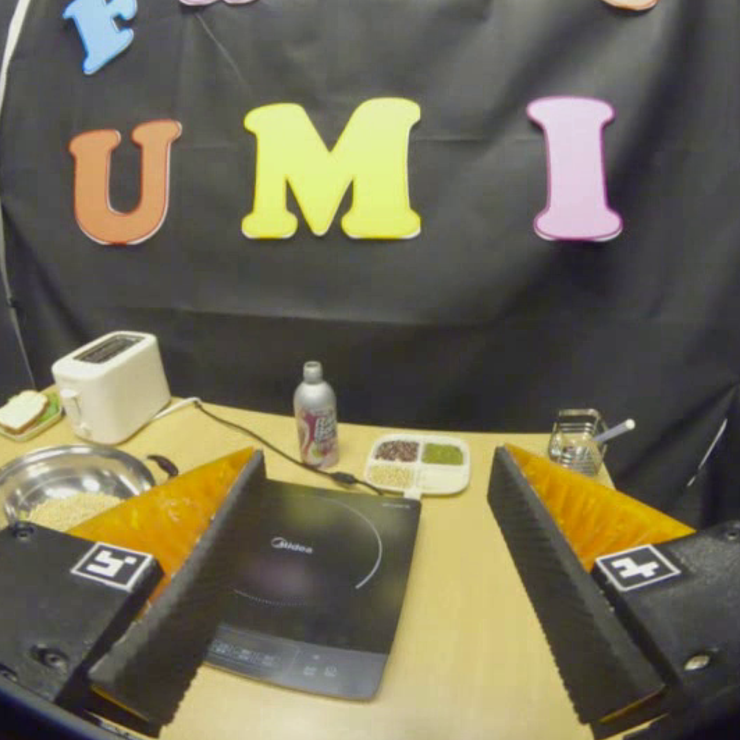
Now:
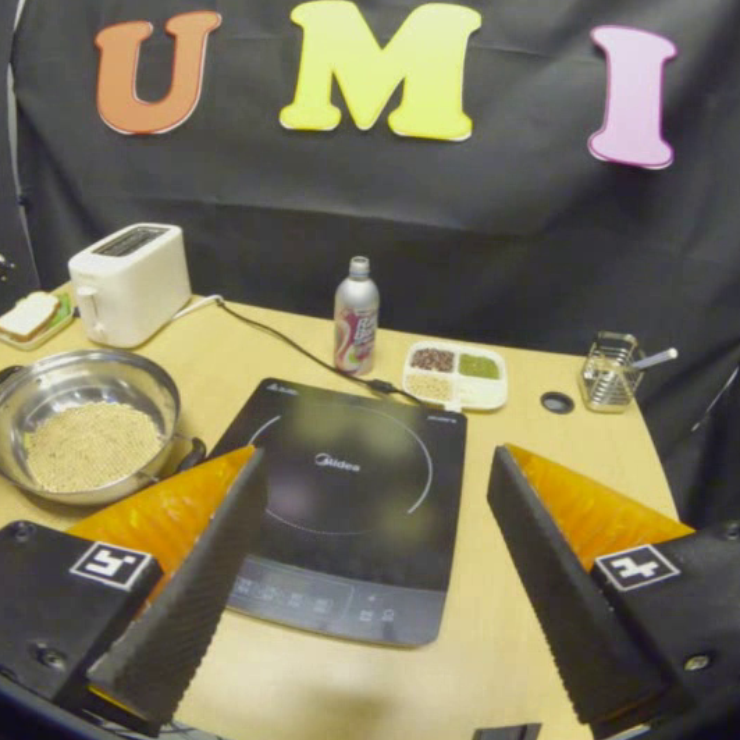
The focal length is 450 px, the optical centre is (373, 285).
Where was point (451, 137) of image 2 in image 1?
[401, 235]
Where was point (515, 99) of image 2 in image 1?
[459, 189]
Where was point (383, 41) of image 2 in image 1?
[330, 143]
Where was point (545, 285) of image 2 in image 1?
[510, 368]
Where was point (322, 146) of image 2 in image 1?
[282, 253]
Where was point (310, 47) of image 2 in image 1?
[264, 155]
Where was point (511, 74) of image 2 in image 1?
[453, 163]
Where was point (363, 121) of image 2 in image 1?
[318, 227]
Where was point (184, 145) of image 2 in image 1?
[157, 256]
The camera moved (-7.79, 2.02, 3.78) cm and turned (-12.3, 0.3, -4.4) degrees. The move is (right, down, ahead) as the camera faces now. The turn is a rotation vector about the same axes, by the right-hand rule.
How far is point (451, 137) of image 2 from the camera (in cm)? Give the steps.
Match in image 1: (401, 235)
Lens distortion: too large to triangulate
Depth by eye ≈ 76.4 cm
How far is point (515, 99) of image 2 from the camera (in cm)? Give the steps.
Match in image 1: (459, 189)
Lens distortion: too large to triangulate
Depth by eye ≈ 71.3 cm
